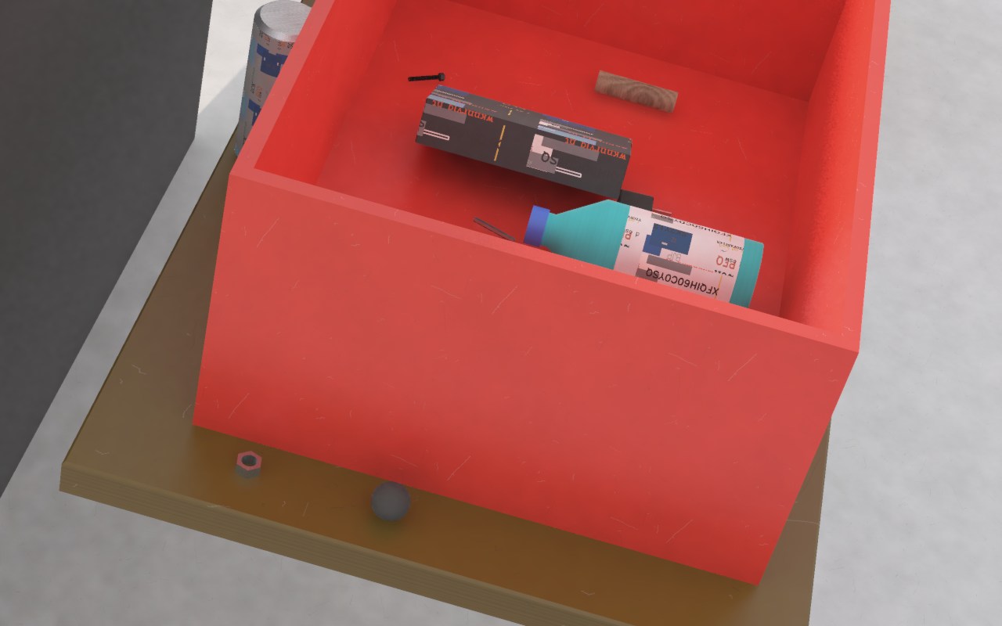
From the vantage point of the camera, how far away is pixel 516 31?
185.6 cm

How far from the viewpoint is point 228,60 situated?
2.867 m

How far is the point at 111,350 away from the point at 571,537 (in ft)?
3.643

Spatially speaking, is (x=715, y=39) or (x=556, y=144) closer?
(x=556, y=144)

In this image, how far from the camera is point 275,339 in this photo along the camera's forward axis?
136.3cm

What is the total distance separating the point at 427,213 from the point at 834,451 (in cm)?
102.8

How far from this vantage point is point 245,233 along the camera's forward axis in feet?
4.304

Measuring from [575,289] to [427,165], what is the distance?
424 millimetres

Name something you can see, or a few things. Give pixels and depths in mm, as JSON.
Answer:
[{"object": "bottle", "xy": [652, 248], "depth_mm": 1566}, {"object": "bolt", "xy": [437, 77], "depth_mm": 1774}]

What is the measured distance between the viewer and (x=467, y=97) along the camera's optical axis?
1.691 m

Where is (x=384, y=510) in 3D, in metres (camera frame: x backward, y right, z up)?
(-1.382, -0.077, -0.130)

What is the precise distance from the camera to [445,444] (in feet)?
4.574

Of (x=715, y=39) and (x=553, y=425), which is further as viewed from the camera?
(x=715, y=39)

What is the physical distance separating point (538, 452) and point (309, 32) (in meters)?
0.322

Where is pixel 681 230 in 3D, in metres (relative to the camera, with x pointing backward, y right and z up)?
(-1.577, 0.136, 0.062)

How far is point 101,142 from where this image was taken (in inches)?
86.88

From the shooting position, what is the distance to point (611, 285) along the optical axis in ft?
4.208

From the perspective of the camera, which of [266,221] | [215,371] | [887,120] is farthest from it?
[887,120]
